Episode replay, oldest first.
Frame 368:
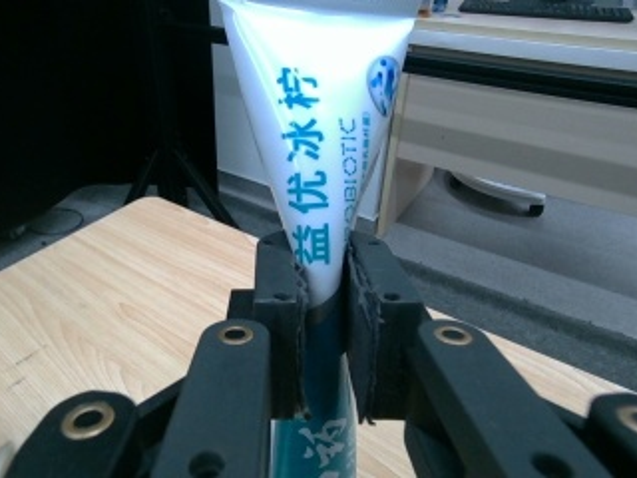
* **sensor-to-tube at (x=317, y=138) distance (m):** 0.088
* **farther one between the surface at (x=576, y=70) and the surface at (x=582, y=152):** surface at (x=582, y=152)
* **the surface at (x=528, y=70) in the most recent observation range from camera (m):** 0.873
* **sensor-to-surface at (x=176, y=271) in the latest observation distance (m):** 0.491
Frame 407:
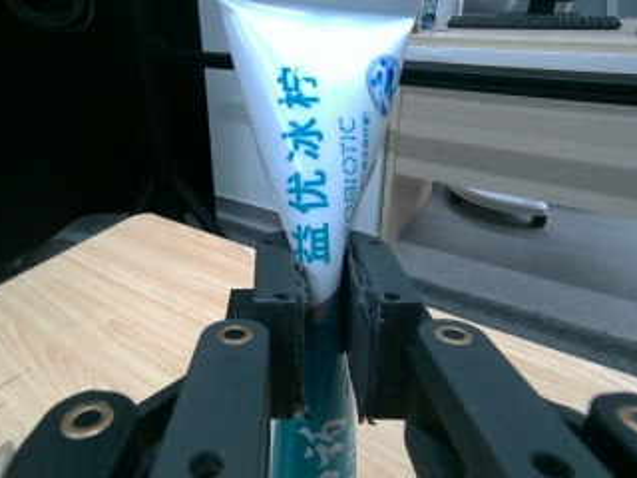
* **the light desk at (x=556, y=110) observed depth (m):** 1.137
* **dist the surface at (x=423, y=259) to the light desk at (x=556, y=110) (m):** 0.616
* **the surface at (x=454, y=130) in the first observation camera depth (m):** 1.302
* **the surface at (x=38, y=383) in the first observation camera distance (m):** 0.355
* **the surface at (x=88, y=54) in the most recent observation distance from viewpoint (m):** 1.257
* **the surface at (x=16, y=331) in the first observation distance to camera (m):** 0.401
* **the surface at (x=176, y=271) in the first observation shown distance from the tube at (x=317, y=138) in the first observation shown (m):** 0.440
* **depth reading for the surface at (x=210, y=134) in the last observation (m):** 1.554
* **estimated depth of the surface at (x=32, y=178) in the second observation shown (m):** 1.252
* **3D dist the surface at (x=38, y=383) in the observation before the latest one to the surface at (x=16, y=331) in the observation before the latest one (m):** 0.079
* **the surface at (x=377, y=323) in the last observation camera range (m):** 0.078
